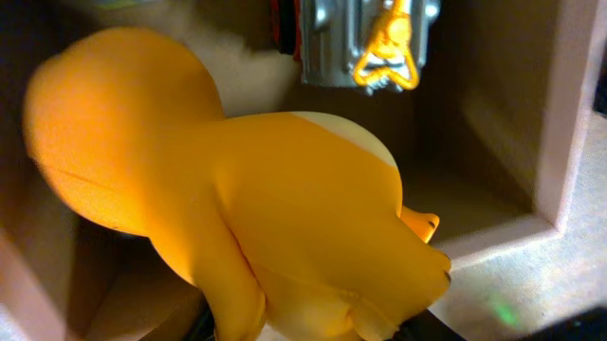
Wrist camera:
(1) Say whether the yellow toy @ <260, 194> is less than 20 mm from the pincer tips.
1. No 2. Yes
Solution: 1
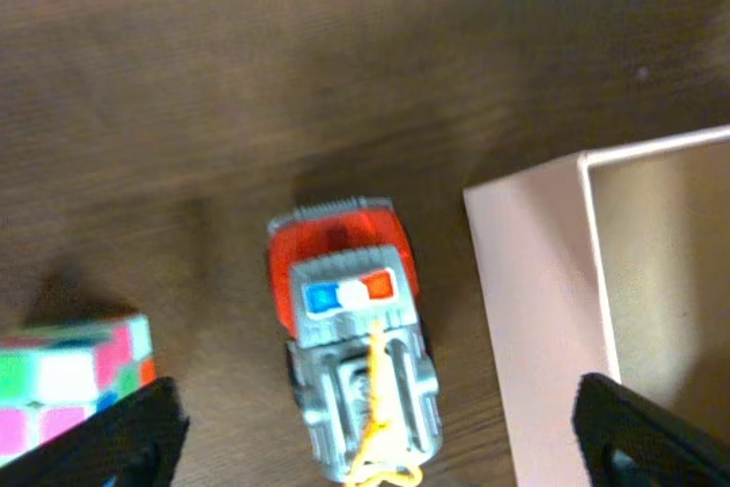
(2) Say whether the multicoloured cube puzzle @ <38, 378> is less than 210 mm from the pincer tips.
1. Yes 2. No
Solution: 1
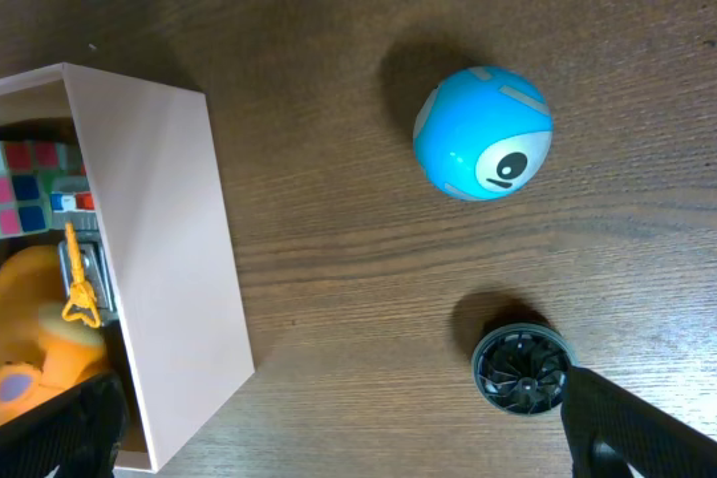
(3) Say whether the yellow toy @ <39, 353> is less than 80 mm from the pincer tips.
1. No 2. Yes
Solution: 1
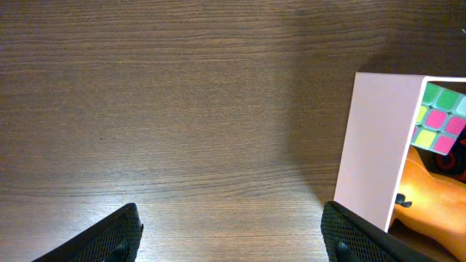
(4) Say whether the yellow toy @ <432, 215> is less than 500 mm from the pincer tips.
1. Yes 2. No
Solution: 1
